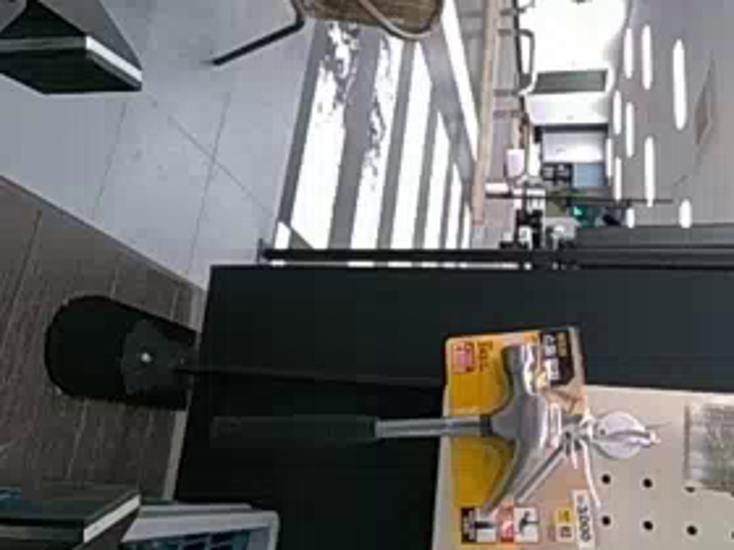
Give a pixel on a hammer, and its distance along the optical axis in metres.
x=520, y=422, 0.346 m
